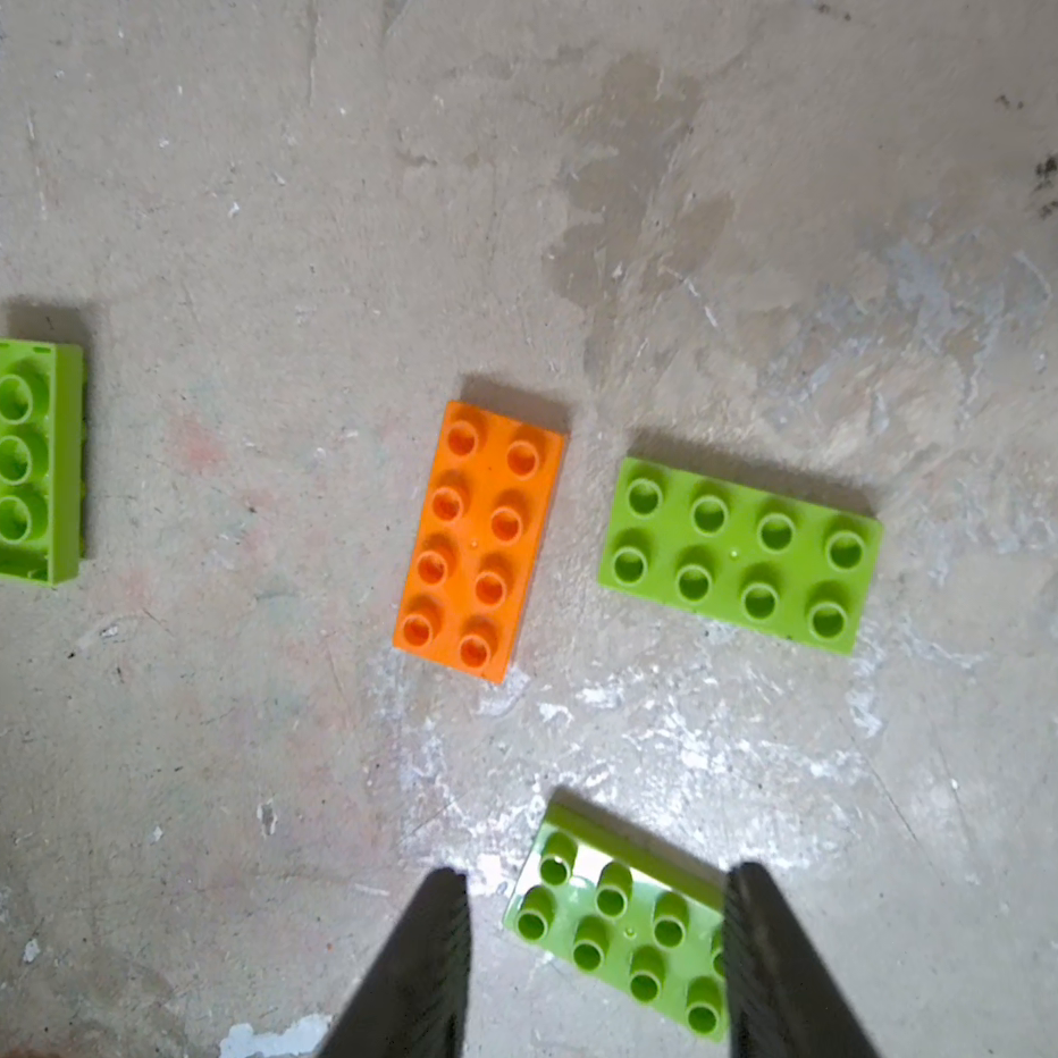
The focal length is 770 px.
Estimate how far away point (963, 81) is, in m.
0.18
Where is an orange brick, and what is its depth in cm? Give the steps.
Location: (492, 484)
Edges: (446, 665), (508, 419)
Span in pixels = √((508 − 446)² + (665 − 419)²) = 254 px
True span ≈ 6.3 cm
Distance from the camera = focal length × true span ÷ span in pixels = 770 × 6.3 ÷ 254 = 19.1 cm
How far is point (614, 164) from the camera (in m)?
0.19
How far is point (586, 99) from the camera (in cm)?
19.2
